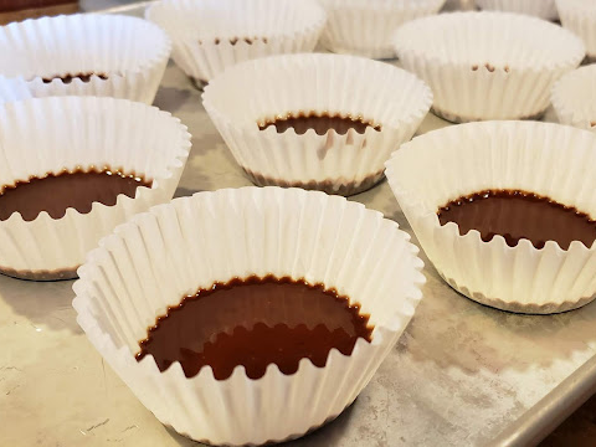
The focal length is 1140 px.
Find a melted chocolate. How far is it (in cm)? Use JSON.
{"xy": [255, 328], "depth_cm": 25.7}
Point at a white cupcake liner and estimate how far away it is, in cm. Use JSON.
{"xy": [533, 171], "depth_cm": 31.2}
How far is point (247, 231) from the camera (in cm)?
27.1
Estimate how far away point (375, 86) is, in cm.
34.3
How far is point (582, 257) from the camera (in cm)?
25.4
